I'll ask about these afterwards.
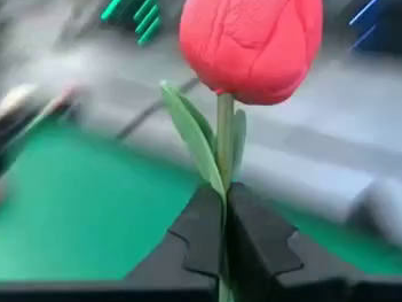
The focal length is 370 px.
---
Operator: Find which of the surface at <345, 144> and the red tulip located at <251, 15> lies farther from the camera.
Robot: The farther one is the surface at <345, 144>.
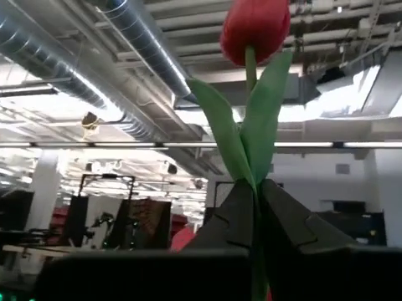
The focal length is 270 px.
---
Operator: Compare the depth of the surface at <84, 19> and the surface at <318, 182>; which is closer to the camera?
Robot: The surface at <84, 19> is nearer the lens.
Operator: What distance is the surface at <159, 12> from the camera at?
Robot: It's roughly 8.7 ft from the lens.
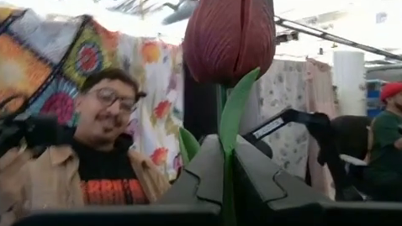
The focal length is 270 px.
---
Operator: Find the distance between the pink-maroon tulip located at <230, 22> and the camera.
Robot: 0.4 ft.
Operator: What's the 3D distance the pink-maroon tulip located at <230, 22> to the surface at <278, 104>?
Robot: 9.6 ft
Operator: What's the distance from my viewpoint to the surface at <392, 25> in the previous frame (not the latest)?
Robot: 7.8 ft from the camera.
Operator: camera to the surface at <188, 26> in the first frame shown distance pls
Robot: Around 0.3 ft.
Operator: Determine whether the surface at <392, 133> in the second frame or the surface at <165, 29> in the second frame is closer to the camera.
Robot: The closer one is the surface at <165, 29> in the second frame.
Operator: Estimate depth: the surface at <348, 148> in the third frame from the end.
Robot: The depth is 6.3 ft.
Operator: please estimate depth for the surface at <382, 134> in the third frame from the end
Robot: It's about 6.5 ft away.
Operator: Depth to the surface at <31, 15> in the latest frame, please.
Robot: Roughly 4.5 ft from the viewpoint.
